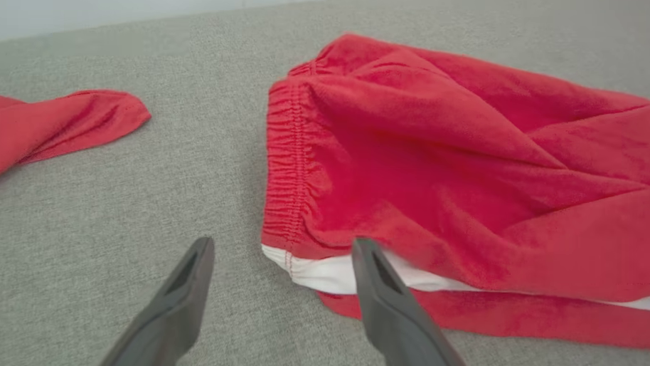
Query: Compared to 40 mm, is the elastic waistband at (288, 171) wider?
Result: no
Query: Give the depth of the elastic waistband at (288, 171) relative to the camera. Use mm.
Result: 149 mm
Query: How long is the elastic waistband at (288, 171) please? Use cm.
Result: 7.3 cm
